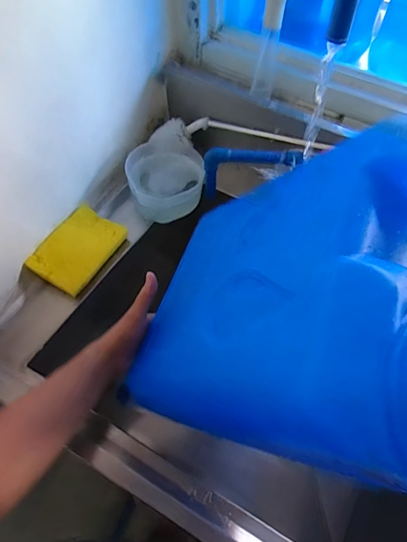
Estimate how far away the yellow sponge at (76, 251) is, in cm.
64.0
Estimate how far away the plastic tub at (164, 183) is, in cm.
72.9
